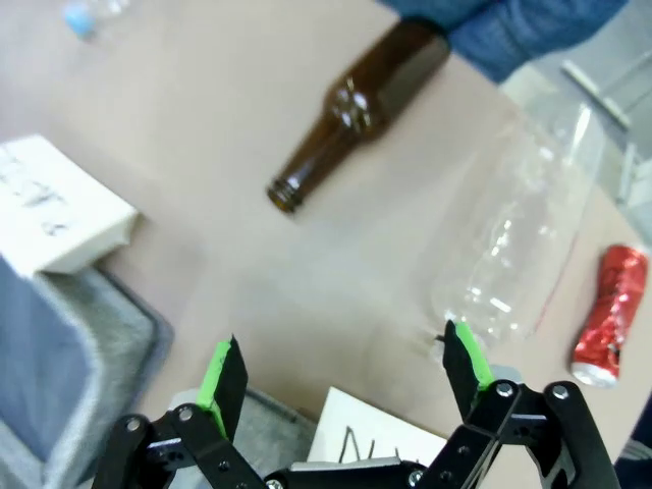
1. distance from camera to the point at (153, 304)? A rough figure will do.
The camera sees the point at (153, 304) at a depth of 28 cm.
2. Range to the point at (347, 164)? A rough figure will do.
Relative to the camera, the point at (347, 164) sits at a depth of 29 cm.
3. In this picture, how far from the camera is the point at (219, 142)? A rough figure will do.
The camera sees the point at (219, 142) at a depth of 30 cm.
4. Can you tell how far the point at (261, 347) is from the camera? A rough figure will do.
Measured from the camera, the point at (261, 347) is 27 cm away.
